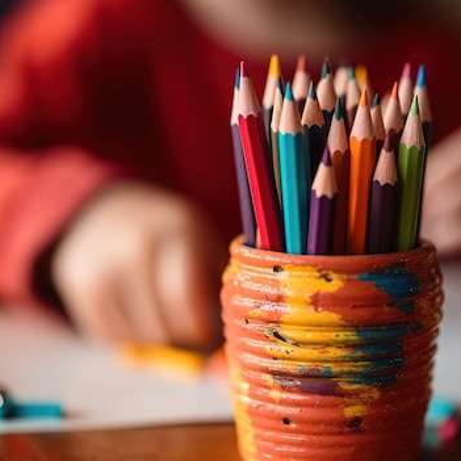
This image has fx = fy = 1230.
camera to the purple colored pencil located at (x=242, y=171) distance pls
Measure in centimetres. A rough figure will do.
35 centimeters
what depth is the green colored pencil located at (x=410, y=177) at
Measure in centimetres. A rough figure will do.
34 centimeters
